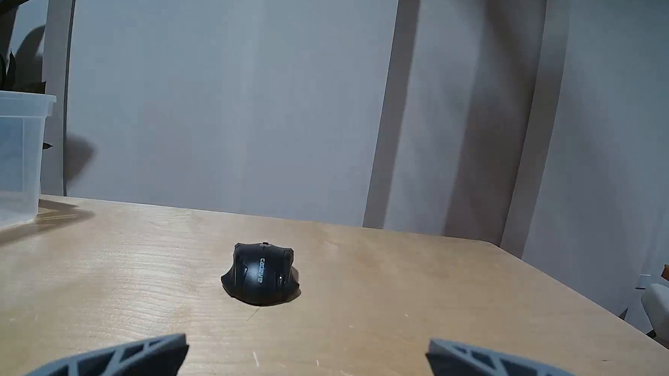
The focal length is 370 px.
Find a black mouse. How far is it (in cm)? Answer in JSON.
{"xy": [260, 278], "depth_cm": 32.8}
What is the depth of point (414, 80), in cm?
159.4
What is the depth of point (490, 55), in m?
1.601
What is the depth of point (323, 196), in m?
1.478
